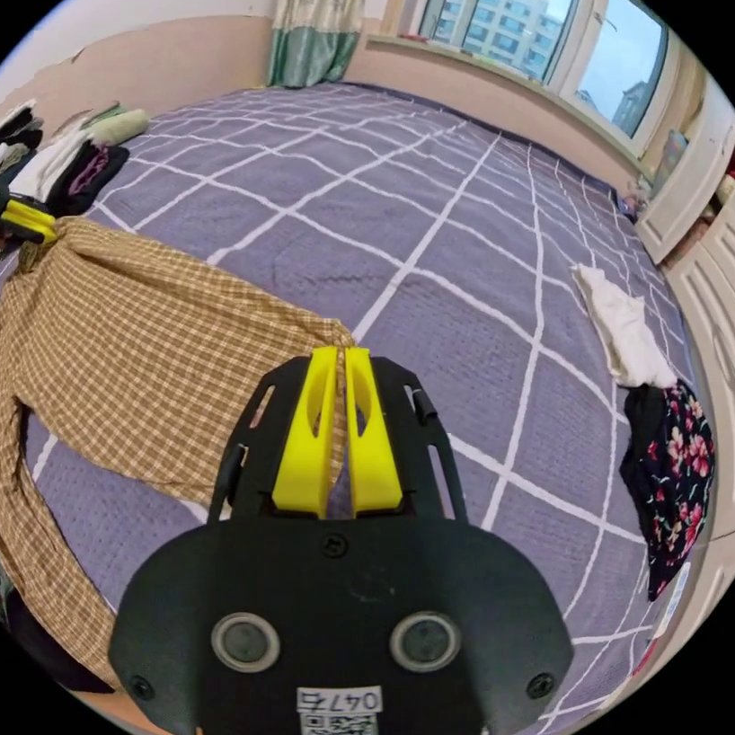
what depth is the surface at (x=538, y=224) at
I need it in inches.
approx. 18.3 inches

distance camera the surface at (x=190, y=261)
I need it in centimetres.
approx. 22.9 centimetres

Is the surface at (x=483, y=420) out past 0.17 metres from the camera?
yes

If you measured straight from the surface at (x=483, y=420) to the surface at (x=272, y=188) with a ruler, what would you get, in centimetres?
approx. 45.6 centimetres

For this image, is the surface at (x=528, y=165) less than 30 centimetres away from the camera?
no

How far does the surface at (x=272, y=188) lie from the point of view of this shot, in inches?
approx. 13.3 inches

